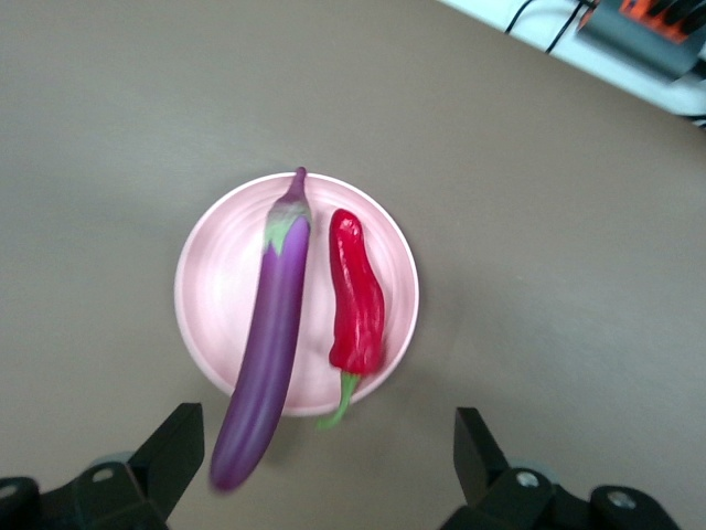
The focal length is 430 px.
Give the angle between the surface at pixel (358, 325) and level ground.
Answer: 8 degrees
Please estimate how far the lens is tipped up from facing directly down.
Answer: 3 degrees
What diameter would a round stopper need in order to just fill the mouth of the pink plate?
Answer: 7.5 in
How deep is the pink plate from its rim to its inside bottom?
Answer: 0.9 in
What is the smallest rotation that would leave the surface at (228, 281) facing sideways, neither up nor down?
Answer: 86 degrees
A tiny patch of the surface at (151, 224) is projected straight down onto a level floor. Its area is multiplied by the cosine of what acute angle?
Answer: 0 degrees
